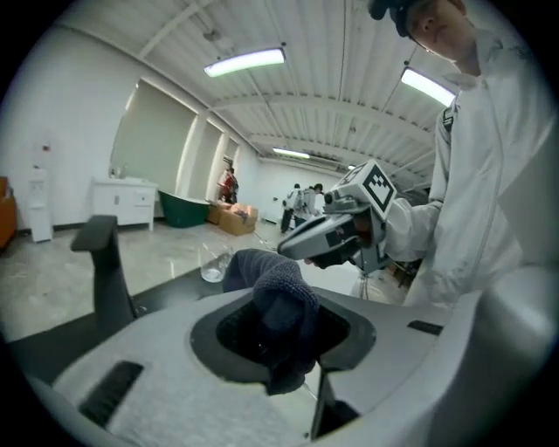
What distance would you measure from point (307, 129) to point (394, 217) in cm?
348.8

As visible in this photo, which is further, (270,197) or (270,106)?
(270,197)

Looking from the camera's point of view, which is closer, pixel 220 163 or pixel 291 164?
pixel 220 163

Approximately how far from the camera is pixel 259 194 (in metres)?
5.004

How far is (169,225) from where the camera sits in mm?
2227

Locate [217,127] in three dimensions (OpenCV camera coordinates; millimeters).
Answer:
(-1628, -2569, 2916)

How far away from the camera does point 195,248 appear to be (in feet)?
6.220

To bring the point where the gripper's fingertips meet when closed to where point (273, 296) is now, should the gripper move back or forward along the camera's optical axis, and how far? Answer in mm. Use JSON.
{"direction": "back", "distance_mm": 28}

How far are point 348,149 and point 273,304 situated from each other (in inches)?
160.32

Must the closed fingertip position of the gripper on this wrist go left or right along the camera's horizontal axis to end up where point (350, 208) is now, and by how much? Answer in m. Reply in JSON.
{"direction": "right", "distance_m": 0.092}

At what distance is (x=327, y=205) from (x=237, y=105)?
3.114m

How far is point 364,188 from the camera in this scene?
14.7 cm

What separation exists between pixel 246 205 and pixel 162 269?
2.349 meters

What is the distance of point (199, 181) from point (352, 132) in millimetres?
3823

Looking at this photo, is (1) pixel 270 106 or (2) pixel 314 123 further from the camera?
(2) pixel 314 123

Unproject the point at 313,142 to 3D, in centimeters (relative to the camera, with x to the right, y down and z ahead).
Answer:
(100.4, -227.1, 331.8)

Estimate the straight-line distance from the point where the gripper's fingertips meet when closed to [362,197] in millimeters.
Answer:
143

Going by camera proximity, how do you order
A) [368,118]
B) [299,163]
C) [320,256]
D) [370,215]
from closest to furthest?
[370,215] → [320,256] → [368,118] → [299,163]

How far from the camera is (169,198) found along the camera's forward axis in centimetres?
198.2

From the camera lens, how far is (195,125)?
2.288 m

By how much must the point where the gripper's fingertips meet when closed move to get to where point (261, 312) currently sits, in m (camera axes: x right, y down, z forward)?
(-0.019, 0.011, -0.026)

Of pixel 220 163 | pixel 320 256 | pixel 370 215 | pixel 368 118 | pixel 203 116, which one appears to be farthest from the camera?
pixel 220 163

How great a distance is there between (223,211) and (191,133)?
2.005 meters

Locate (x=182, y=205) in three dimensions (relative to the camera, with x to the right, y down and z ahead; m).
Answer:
(-1.778, -0.328, 2.163)

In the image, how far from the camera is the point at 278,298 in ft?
0.266

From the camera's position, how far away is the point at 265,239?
3.211 metres

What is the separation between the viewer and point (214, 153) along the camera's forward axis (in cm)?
321.0
